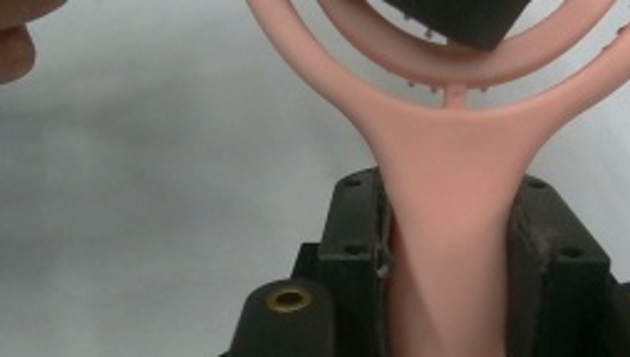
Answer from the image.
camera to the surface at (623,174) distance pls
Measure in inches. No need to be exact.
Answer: about 8 in
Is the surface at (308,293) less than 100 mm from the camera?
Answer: yes
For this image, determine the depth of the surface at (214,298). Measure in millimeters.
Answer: about 187 mm
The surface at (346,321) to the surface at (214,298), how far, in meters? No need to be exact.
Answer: about 0.12 m
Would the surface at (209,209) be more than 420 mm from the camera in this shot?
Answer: no
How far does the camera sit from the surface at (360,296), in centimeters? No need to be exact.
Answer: about 7 cm
